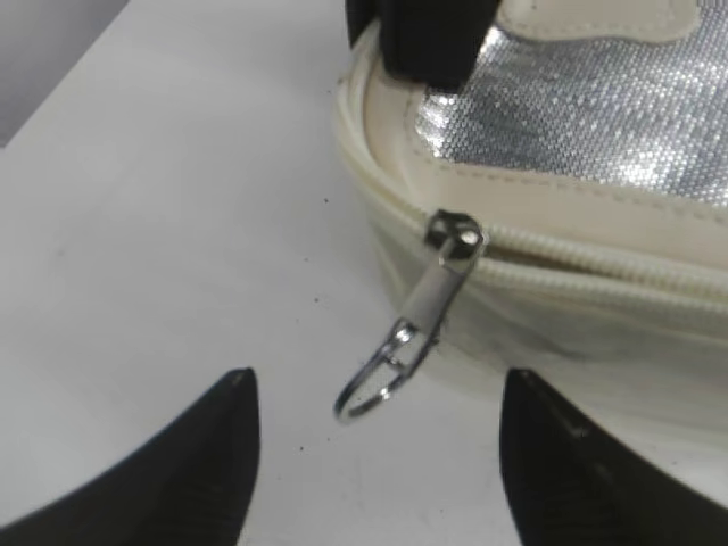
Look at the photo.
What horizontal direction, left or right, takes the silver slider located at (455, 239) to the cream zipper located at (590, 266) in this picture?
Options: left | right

right

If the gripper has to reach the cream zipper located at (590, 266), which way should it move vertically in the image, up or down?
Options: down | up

up

